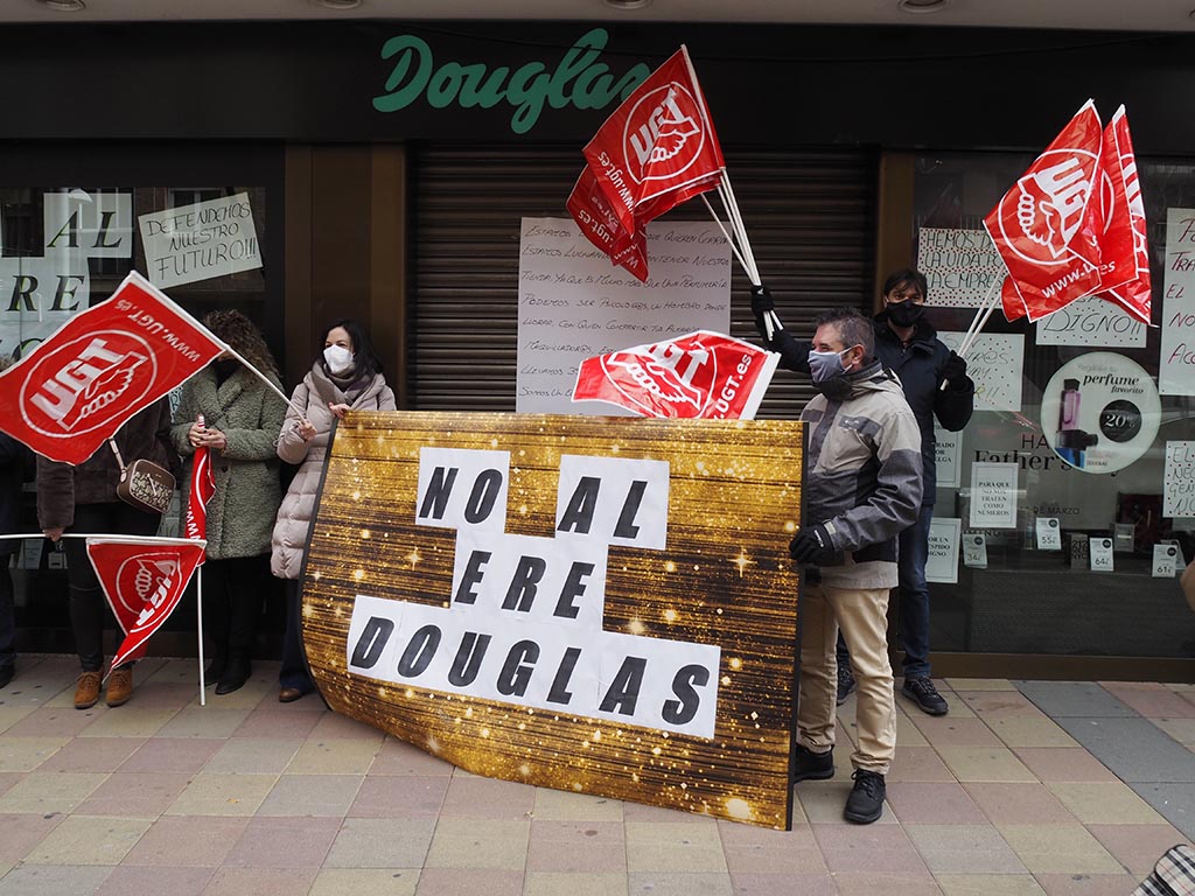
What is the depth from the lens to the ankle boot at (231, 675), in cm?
435.0
